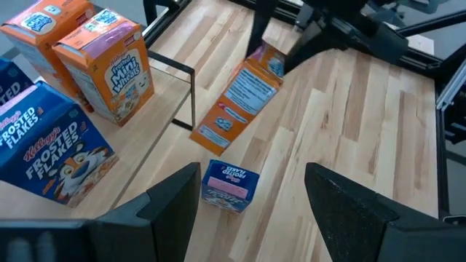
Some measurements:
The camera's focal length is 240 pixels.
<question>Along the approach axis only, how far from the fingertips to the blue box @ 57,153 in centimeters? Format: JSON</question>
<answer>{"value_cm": 8}</answer>
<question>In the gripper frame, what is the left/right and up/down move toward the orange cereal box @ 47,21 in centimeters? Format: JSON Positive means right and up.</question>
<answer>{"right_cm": -19, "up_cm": 8}</answer>
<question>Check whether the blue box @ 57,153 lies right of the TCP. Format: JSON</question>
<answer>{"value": false}</answer>
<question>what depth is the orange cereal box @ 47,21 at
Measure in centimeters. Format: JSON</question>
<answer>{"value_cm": 22}</answer>
